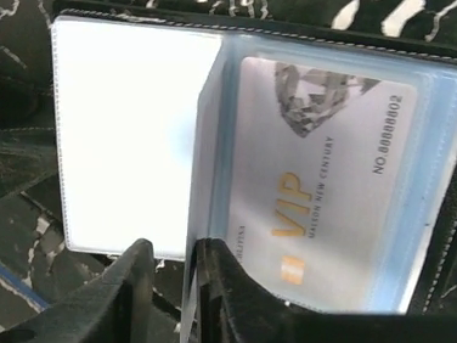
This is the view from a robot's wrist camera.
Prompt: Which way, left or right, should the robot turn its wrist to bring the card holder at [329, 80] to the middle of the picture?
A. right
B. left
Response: A

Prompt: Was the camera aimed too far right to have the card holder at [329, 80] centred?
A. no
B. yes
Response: A

